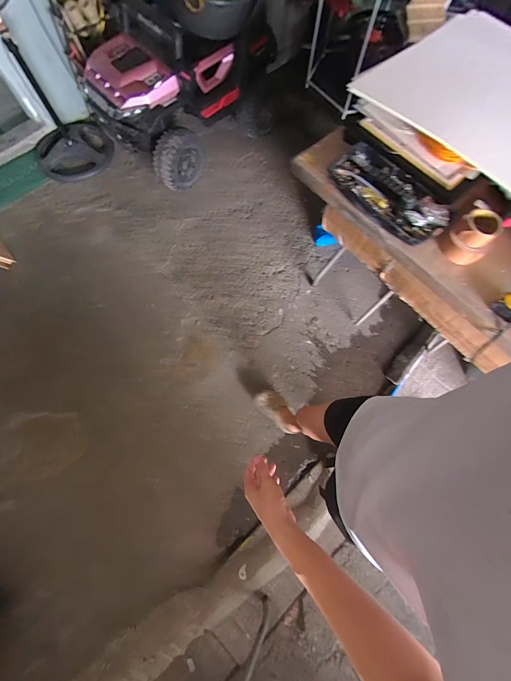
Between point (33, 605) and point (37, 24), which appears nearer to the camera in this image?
point (33, 605)

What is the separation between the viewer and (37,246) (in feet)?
5.538

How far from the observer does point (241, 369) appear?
1.470 m

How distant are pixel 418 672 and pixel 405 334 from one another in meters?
1.408

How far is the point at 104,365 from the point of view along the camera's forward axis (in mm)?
1449

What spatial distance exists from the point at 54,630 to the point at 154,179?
7.386 ft

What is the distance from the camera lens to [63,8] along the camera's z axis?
4.658 feet

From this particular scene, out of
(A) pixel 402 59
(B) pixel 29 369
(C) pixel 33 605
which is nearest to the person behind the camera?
(A) pixel 402 59

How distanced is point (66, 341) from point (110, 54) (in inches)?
57.01

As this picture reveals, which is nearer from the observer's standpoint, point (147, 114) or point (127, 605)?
point (127, 605)

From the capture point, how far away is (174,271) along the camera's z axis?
1623 millimetres

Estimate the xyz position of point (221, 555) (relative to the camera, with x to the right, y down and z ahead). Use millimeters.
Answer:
(-140, 889, 1205)

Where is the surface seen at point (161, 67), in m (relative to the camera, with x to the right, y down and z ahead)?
(-0.465, -1.351, 1.446)

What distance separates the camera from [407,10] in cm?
160.6

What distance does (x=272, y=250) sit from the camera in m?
1.689

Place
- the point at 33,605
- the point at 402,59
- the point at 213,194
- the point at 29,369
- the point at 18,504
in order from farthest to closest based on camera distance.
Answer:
the point at 213,194 → the point at 29,369 → the point at 18,504 → the point at 33,605 → the point at 402,59

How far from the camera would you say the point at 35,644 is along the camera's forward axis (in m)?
1.098

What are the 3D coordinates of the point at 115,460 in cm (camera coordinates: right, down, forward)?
(-63.6, 54.7, 133.1)

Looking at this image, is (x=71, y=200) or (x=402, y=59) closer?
(x=402, y=59)

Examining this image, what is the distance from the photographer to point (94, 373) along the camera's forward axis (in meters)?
1.432

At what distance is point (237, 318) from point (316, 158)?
32.97 inches

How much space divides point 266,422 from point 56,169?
202.0 centimetres

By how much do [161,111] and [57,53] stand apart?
2.626ft
